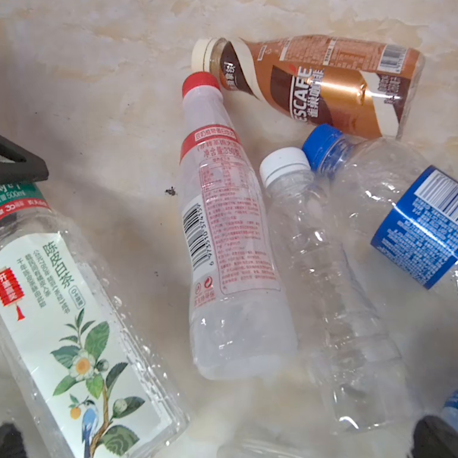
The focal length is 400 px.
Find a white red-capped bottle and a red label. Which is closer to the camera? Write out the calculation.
White red-capped bottle: pixel (243, 338), depth ~ 19.6 cm
Red label: pixel (216, 130), depth ~ 26.4 cm
Depths: 19.6 < 26.4
Closer to the camera: white red-capped bottle
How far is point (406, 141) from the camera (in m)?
0.300
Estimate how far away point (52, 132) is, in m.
0.330
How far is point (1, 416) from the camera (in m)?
0.248
